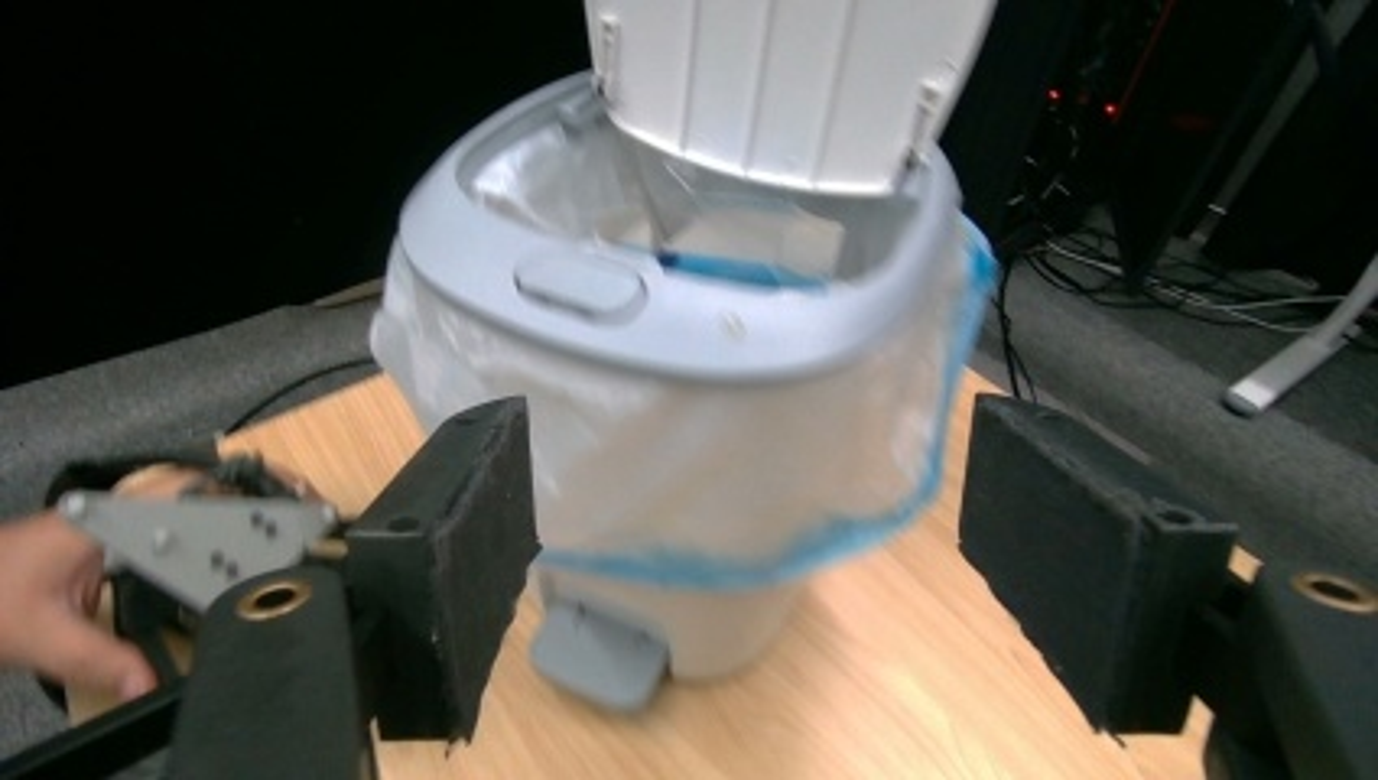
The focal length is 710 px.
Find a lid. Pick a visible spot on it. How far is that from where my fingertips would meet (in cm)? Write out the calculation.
Where the fingertips would meet: pixel (743, 444), depth ≈ 11.2 cm
Lid: pixel (797, 92), depth ≈ 29.9 cm
Ahead = object depth - fingertip depth = 29.9 - 11.2 = 18.7 cm
Right of the fingertips ≈ 3.8 cm
Down from the fingertips ≈ -13.5 cm
Distance = √(ahead² + right² + down²) = √(18.7² + 3.8² + (-13.5)²) = 23.4 cm
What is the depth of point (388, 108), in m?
1.412
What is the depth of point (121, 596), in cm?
29.5
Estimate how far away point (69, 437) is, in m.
1.314
